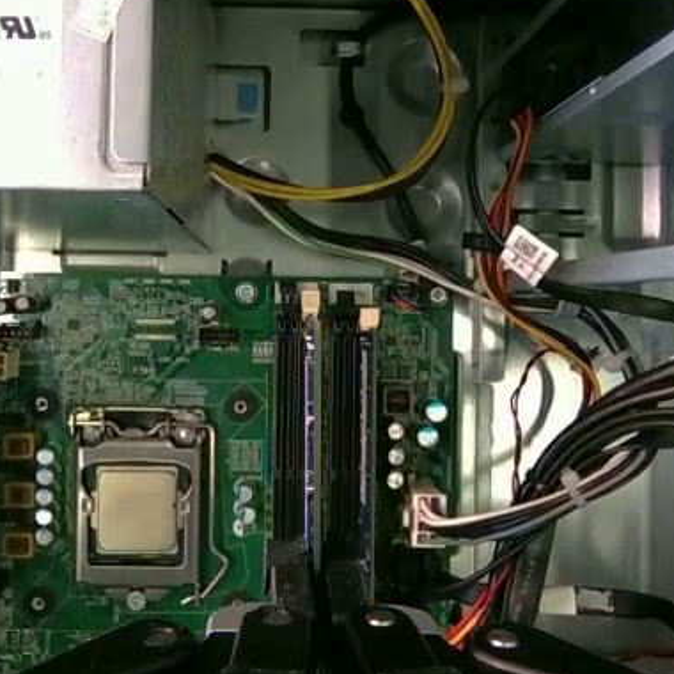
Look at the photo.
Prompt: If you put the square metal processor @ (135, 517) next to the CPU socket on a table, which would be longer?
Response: the CPU socket

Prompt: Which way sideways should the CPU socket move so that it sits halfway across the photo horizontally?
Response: right

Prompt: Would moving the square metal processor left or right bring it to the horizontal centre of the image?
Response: right

